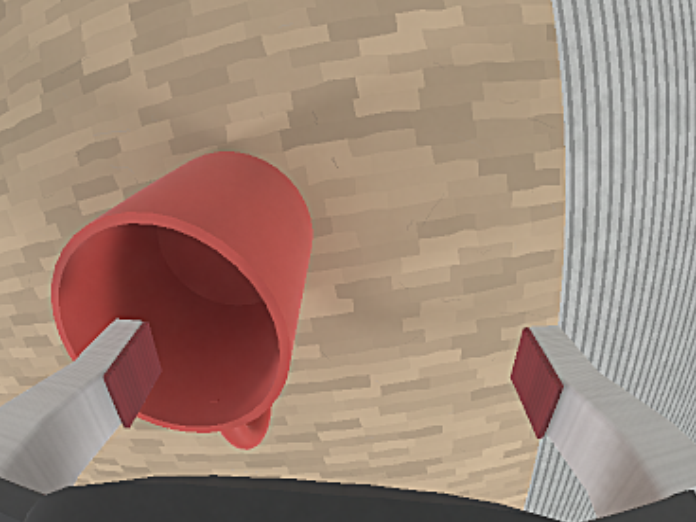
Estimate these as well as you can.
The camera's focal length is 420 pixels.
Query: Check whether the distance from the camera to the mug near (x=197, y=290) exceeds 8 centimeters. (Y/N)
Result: Y
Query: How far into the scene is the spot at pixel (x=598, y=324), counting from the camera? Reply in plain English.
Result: The estimated depth of the spot at pixel (x=598, y=324) from the camera is 114.3 centimeters.
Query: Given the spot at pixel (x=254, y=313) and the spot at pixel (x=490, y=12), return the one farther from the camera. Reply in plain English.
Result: Comparing the spot at pixel (x=490, y=12) and the spot at pixel (x=254, y=313), the more distant object is the spot at pixel (x=254, y=313).
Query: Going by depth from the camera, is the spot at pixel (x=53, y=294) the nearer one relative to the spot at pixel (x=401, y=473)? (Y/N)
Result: Y
